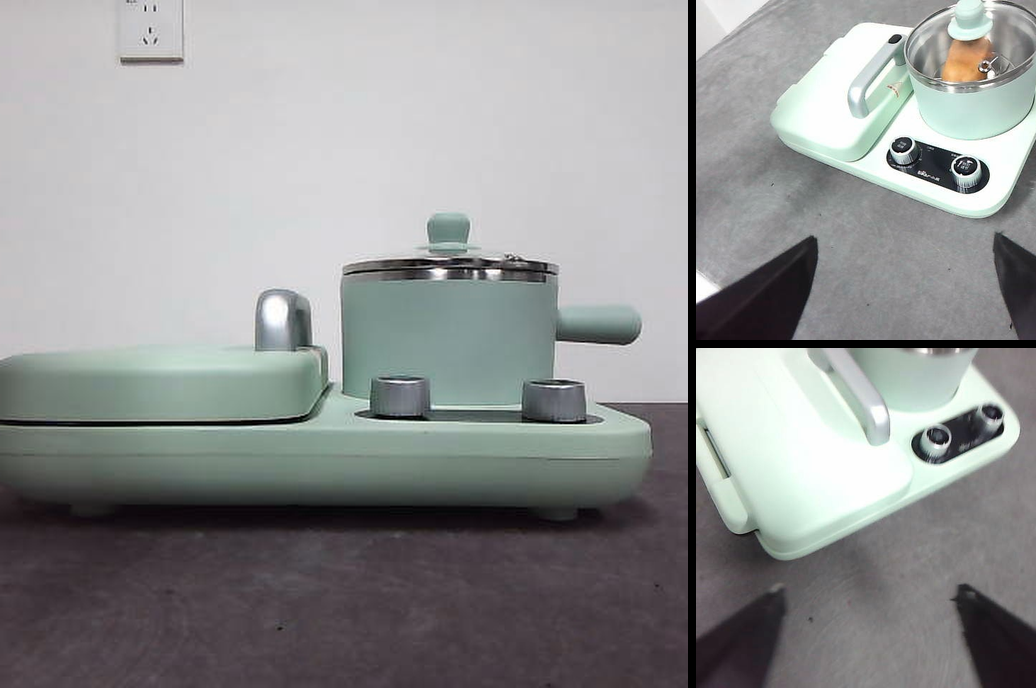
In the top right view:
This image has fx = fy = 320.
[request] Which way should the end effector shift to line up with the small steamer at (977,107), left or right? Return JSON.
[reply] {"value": "right"}
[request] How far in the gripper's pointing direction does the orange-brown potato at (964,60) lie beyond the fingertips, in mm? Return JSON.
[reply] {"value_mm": 280}
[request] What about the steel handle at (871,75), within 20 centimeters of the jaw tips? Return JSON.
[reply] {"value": false}
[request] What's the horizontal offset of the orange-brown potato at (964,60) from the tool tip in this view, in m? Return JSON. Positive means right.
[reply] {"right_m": 0.068}
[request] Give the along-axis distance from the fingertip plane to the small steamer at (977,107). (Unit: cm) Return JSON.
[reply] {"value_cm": 25.2}
